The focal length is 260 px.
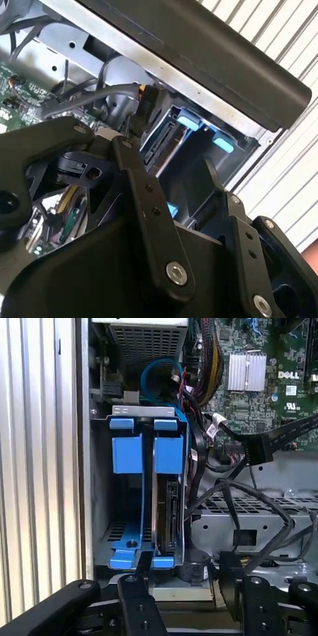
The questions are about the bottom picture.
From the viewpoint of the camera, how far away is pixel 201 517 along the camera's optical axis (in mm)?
255

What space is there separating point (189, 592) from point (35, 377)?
30.9 centimetres

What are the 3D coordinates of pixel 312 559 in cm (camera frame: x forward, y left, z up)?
(24.1, -14.6, -7.8)

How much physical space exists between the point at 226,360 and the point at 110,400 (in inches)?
6.81

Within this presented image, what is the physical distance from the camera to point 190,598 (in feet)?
0.63

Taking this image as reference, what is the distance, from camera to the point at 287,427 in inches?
6.33

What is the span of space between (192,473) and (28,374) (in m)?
0.25

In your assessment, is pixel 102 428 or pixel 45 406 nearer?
pixel 102 428

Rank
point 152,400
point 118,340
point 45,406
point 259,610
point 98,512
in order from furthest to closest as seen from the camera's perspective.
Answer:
point 45,406 > point 152,400 > point 98,512 > point 118,340 > point 259,610

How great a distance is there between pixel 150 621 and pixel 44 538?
1.050ft

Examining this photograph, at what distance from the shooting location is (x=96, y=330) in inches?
7.00

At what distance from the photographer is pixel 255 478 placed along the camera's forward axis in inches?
13.55

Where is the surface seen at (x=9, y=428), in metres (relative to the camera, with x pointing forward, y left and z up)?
(0.338, 0.191, 0.062)

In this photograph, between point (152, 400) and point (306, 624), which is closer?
point (306, 624)

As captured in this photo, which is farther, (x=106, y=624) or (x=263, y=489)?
(x=263, y=489)

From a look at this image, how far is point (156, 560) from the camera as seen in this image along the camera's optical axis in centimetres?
19.6

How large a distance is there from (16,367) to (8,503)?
0.17 metres

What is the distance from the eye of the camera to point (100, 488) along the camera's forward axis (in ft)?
0.75

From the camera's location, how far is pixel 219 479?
279mm

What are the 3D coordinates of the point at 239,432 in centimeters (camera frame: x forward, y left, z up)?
(32.2, -10.0, 5.5)

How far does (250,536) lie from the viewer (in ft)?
0.86

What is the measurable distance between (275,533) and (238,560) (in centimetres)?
14.6

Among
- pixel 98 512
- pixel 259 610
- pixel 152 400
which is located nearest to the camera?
pixel 259 610
